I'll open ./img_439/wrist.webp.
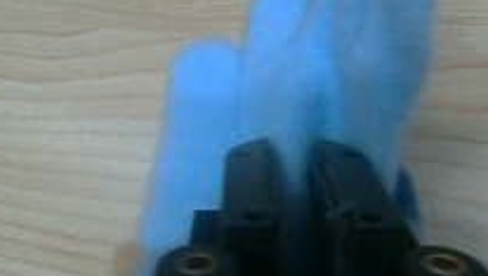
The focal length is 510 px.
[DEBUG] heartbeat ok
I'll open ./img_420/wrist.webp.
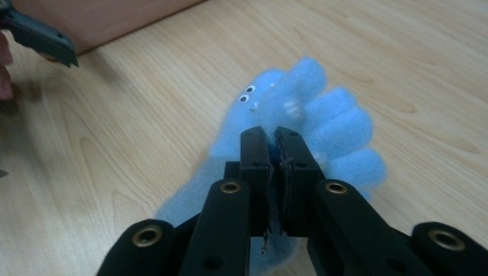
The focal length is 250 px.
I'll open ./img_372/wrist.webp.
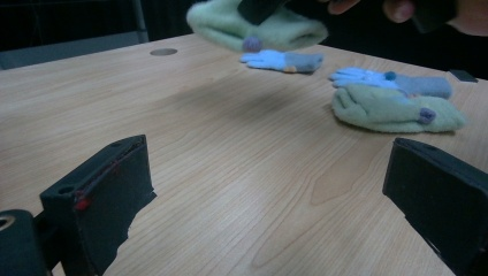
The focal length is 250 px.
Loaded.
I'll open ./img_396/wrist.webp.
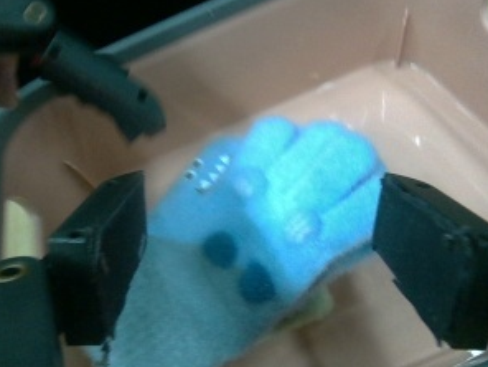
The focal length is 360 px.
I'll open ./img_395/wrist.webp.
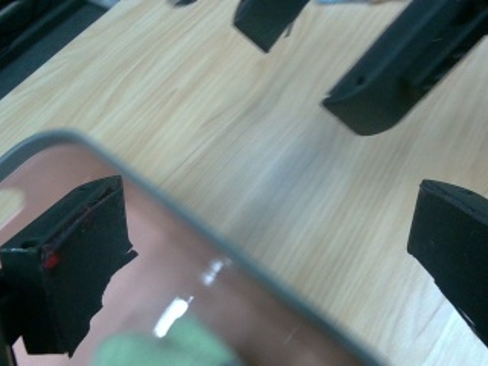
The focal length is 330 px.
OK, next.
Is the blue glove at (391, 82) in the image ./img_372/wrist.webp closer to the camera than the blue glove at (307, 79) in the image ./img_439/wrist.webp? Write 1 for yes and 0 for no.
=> 0
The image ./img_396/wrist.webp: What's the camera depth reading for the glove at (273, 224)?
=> around 5.4 in
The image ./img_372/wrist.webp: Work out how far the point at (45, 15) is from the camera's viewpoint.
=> around 52.0 in
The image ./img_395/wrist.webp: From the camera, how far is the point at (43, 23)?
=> around 65.9 in
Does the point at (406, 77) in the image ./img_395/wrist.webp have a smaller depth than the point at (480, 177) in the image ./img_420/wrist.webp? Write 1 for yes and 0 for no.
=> 1
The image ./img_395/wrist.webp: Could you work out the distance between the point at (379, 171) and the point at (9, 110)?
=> around 15.7 in
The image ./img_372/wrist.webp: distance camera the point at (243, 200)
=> around 6.6 in
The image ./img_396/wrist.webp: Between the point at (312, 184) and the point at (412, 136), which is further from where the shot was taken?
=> the point at (412, 136)
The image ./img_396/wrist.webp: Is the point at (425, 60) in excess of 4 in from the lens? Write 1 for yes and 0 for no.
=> 1
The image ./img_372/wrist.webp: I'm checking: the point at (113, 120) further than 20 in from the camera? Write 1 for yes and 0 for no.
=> 0
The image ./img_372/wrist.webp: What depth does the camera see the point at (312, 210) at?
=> around 6.4 in
